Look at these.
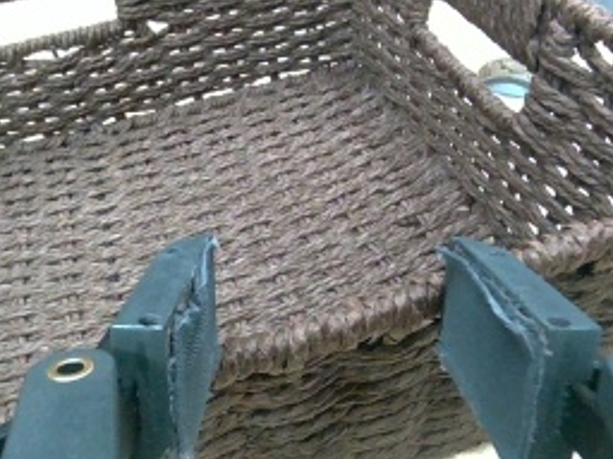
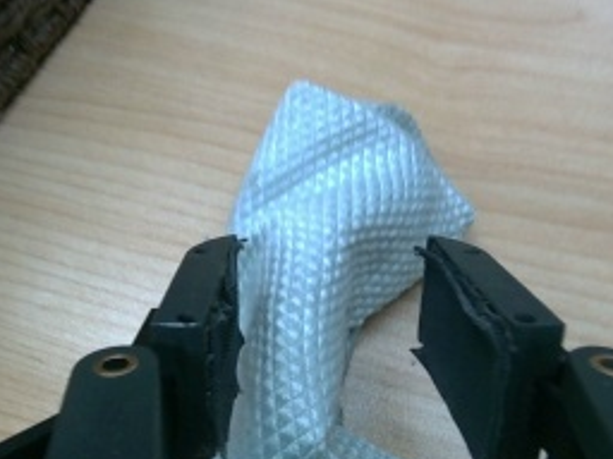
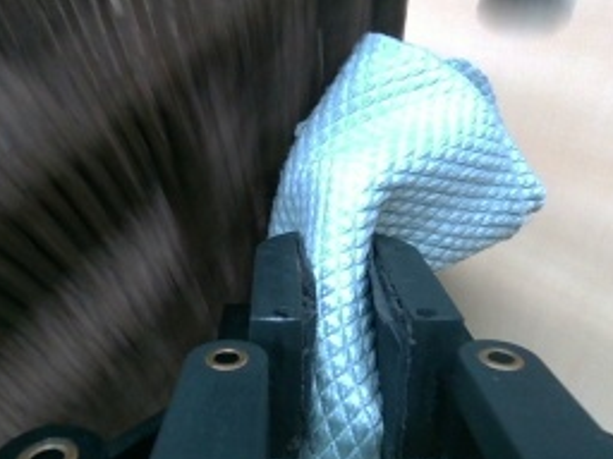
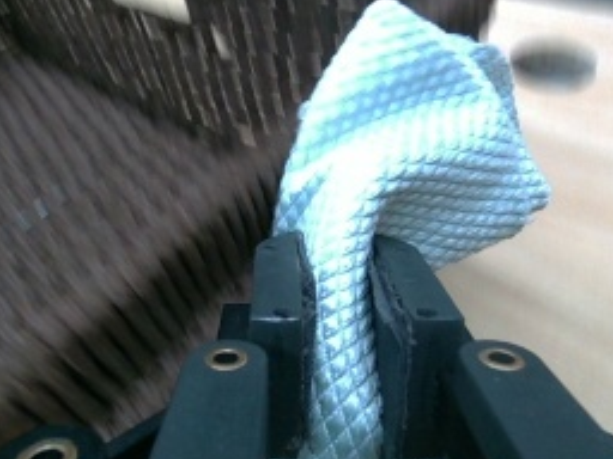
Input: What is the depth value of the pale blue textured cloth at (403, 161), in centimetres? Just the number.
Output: 9.6
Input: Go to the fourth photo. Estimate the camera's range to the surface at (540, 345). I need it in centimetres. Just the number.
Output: 20.4
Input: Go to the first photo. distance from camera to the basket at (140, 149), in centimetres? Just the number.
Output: 31.4
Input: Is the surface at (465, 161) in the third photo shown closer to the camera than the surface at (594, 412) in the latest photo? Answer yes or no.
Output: yes
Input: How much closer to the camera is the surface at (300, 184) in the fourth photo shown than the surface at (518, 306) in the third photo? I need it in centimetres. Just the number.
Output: 7.6
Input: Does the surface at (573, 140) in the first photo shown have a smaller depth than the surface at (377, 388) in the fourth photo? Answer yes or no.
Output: no
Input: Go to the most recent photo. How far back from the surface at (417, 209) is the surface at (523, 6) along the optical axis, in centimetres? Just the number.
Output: 28.2
